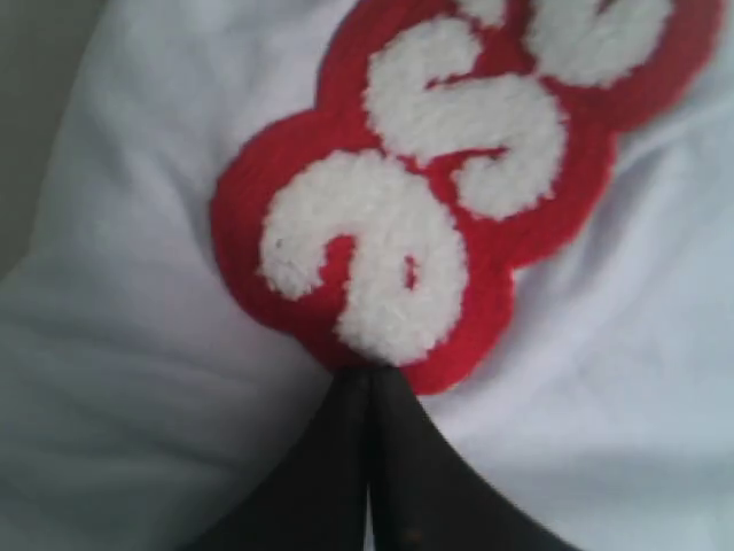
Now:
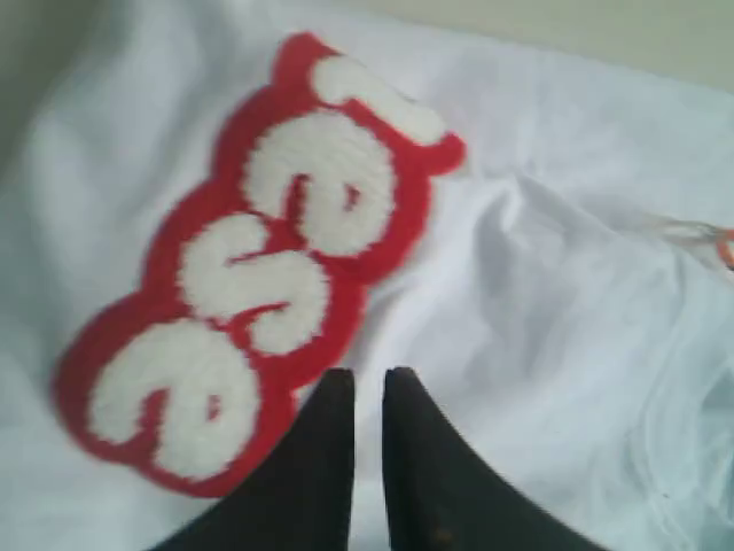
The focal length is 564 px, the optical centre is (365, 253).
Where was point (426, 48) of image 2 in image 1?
out of view
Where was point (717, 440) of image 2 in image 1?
out of view
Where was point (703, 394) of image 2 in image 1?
out of view
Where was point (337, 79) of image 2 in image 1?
out of view
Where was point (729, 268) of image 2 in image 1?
out of view
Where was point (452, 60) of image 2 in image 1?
out of view
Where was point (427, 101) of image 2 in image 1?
out of view
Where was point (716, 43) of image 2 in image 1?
out of view
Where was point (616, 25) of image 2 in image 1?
out of view
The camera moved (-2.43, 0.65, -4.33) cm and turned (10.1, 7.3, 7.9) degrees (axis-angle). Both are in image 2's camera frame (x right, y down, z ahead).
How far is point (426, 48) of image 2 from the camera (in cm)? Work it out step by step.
Same point in image 1: out of view, so can't triangulate
Depth ≈ 21.5 cm
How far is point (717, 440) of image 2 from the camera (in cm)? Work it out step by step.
Same point in image 1: out of view, so can't triangulate
Depth ≈ 22.7 cm
